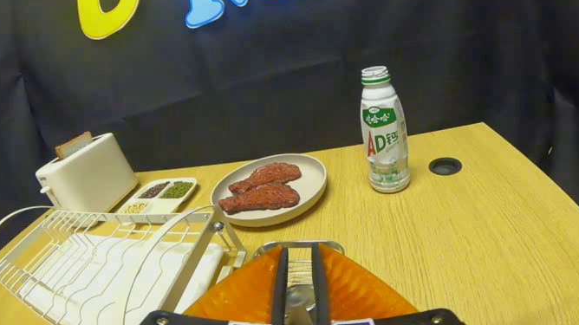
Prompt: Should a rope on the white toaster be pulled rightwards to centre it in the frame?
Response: yes

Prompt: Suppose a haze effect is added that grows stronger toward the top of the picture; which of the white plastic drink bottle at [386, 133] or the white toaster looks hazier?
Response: the white plastic drink bottle

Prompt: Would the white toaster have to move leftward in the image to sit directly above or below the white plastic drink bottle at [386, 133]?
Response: no

